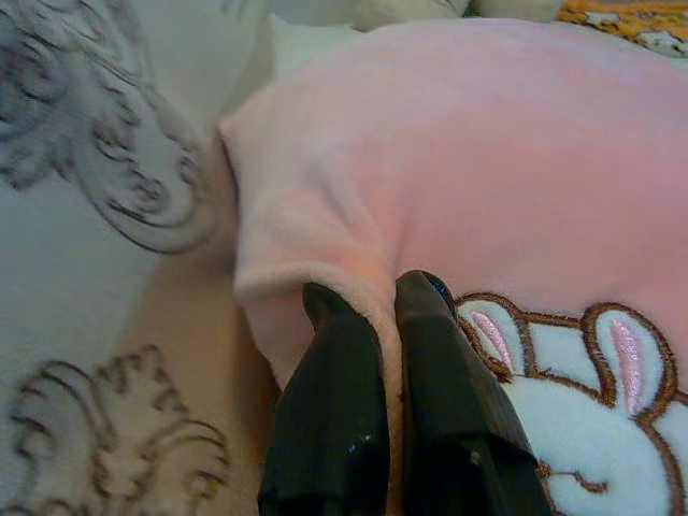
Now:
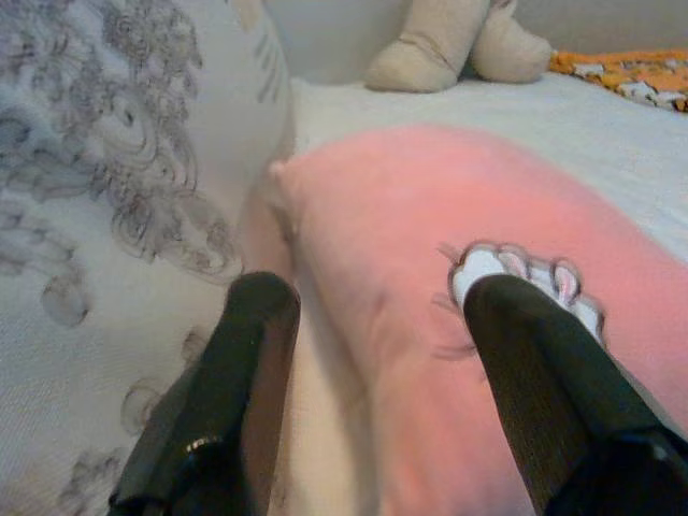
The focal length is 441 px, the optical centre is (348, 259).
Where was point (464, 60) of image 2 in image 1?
[467, 2]
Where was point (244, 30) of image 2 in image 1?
out of view
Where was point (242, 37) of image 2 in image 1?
out of view
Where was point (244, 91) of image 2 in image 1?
out of view
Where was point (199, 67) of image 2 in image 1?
out of view
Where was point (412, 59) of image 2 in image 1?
out of view
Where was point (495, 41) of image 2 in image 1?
out of view
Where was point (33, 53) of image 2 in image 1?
out of view
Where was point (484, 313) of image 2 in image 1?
on the gripper
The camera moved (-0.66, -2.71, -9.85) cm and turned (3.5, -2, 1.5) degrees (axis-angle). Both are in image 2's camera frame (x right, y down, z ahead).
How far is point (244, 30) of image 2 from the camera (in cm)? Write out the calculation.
Same point in image 1: out of view, so can't triangulate
Depth by eye: about 53.2 cm
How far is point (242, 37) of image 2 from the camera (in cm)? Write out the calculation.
Same point in image 1: out of view, so can't triangulate
Depth by eye: about 51.8 cm
